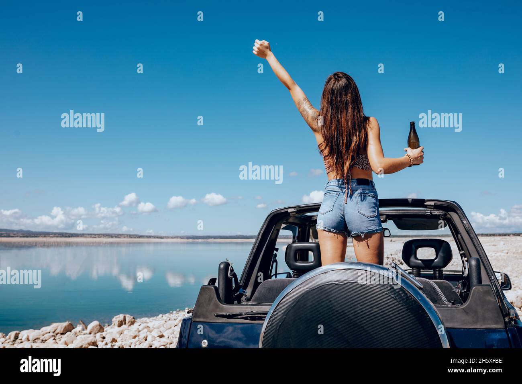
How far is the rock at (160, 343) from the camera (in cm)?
824.2
